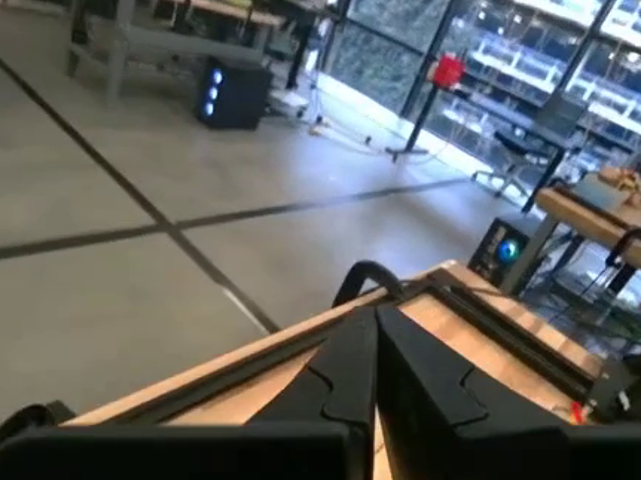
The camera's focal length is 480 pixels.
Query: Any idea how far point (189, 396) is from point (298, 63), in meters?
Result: approx 4.863m
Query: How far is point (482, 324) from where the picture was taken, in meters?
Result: It's 0.817m away.
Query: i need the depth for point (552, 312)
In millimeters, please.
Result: About 2592mm.
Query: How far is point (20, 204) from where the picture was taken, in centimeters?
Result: 212.5cm or so.
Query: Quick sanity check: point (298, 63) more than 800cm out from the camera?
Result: no
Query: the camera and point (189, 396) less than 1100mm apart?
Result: yes
